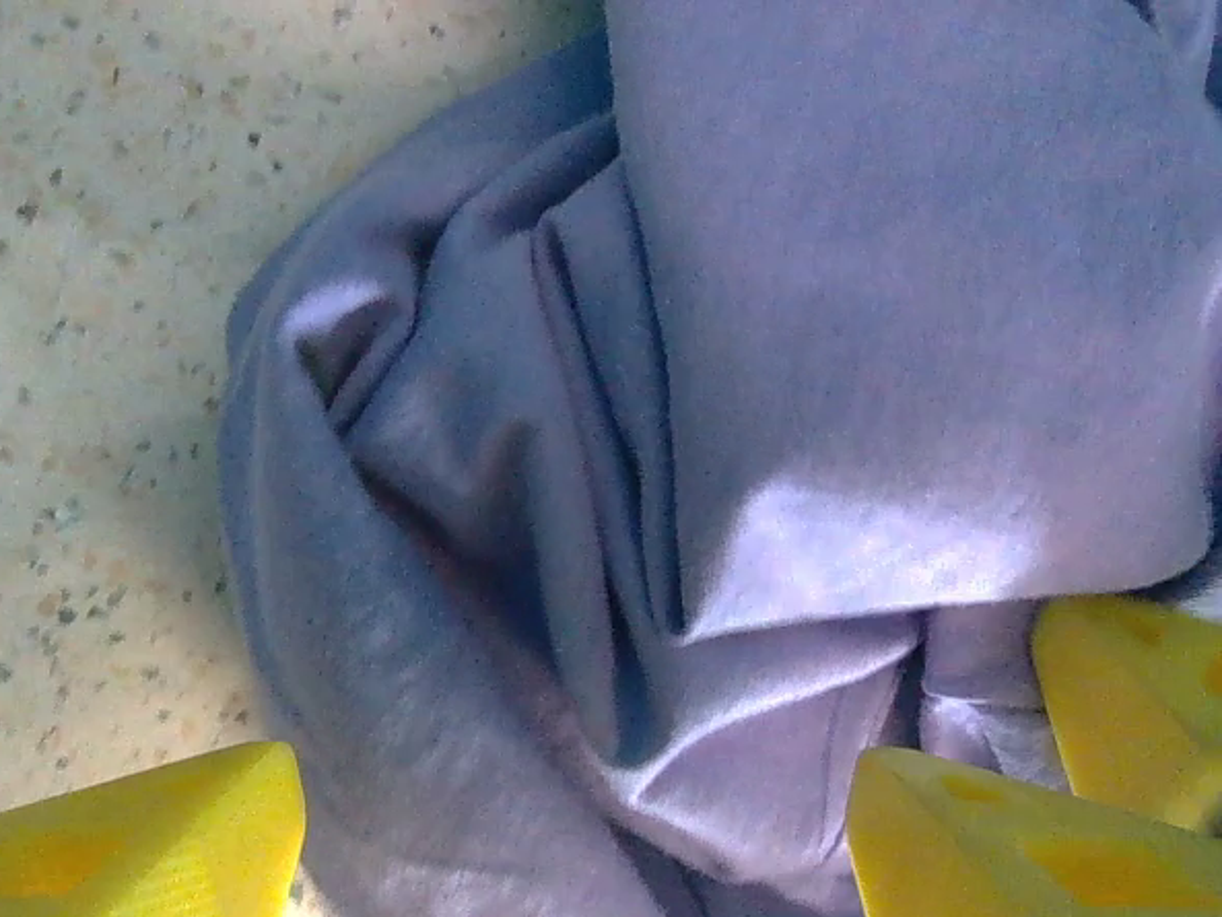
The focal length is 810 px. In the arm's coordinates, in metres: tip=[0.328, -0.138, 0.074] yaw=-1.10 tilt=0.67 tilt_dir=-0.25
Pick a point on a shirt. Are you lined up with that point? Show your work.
Shirt: at (870, 310)
Where the gripper would land if lowered straight down: (510, 745)
Offset right in the image: about 0.039 m
Offset up in the image: about 0.059 m
Image right, in the arm's axes = (cos(yaw), sin(yaw)) = (cos(-1.10), sin(-1.10)) = (0.454, -0.891)
Image up, in the arm's axes = (-sin(yaw), cos(yaw)) = (0.891, 0.454)
Move = offset right * image right + offset up * image up = 0.039 * (0.454, -0.891) + 0.059 * (0.891, 0.454) = (0.070, -0.008) m
New position = tip + move = (0.328, -0.138) + (0.070, -0.008) = (0.398, -0.146) m
Distance to move = sqrt(0.070^2 + (-0.008)^2) = 0.070 m
Lined up (within 0.02 m)? 0.070 >= 0.02, so no
